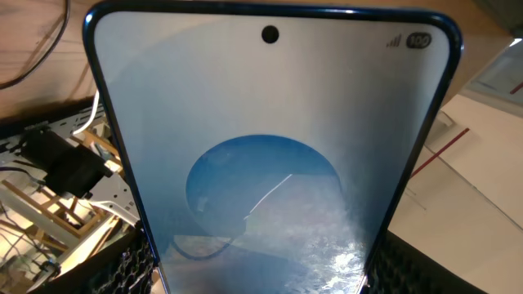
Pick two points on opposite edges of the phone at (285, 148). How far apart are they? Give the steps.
Real size ≈ 8.4 cm
Edge pixels: (118, 146), (419, 151)
Apparent size = √((419 − 118)² + (151 − 146)²) = 301 px
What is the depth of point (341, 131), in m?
0.072
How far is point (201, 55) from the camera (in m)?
0.063
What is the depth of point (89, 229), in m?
1.708
